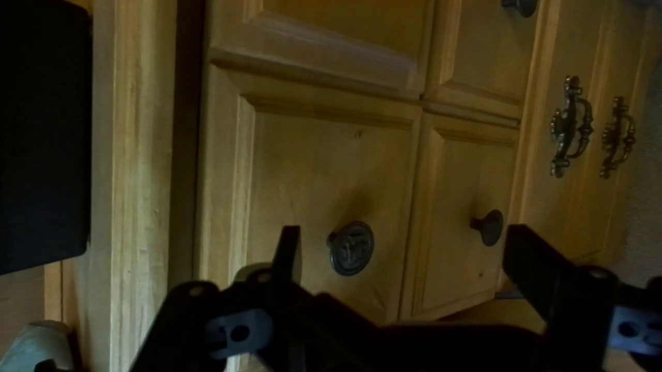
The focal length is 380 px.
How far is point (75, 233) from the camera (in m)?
0.229
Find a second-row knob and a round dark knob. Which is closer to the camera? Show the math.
Second-row knob: pixel (490, 228), depth ≈ 31.4 cm
Round dark knob: pixel (352, 248), depth ≈ 21.1 cm
Depths: 21.1 < 31.4
Answer: round dark knob
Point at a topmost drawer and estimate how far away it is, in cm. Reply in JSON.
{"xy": [320, 165], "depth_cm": 21.0}
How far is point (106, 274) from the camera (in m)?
0.178
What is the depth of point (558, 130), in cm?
40.7
